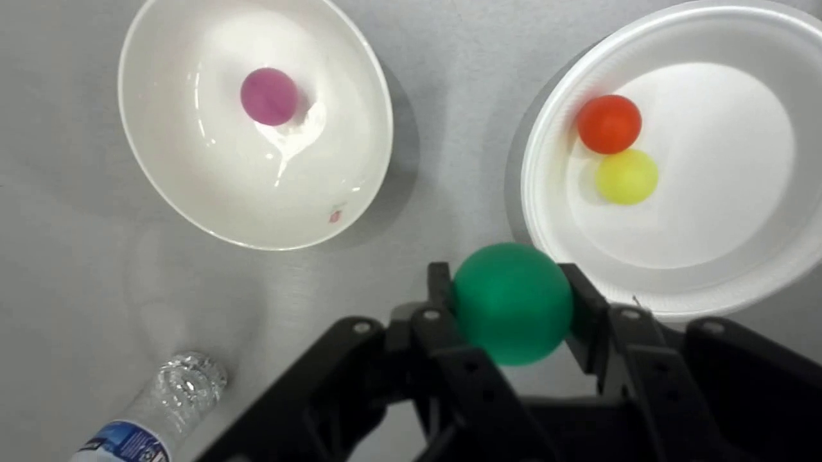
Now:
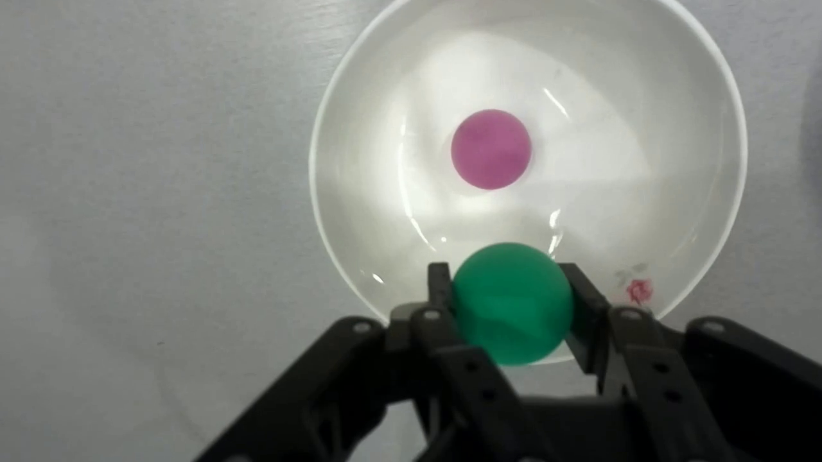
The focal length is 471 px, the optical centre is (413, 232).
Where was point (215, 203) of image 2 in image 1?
[69, 80]
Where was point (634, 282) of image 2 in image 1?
[336, 211]
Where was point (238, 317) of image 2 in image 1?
[71, 181]
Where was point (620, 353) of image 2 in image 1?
on the gripper
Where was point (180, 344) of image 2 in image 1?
[16, 192]
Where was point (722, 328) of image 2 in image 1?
on the gripper
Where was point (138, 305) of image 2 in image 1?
out of view
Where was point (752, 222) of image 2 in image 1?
[450, 204]
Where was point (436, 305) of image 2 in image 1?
on the gripper
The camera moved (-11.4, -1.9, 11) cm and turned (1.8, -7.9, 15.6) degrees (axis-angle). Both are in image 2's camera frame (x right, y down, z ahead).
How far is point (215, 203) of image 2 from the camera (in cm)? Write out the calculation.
In image 1: (69, 80)
Lens distortion: small
With the camera's turn undone = (69, 80) rotated by (-1.8, 7.9, -15.6) degrees = (138, 189)
Disparity in x = 138 - 215 = -77 px
Pixels from centre = 138 - 413 = -275 px
Depth = (focal length · move right - pixels from centre · move ahead) / disparity = (471 · (-11.4) - (-275) · 11) / (-77) = (-5369.4 - (-3025)) / (-77) = -2344.4 / (-77) = 30.4 cm
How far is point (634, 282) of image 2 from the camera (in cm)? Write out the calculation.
In image 1: (336, 211)
Lens distortion: small
With the camera's turn undone = (336, 211) rotated by (-1.8, 7.9, -15.6) degrees = (400, 238)
Disparity in x = 400 - 634 = -234 px
Pixels from centre = 400 - 413 = -13 px
Depth = (focal length · move right - pixels from centre · move ahead) / disparity = (471 · (-11.4) - (-13) · 11) / (-234) = (-5369.4 - (-143)) / (-234) = -5226.4 / (-234) = 22.3 cm
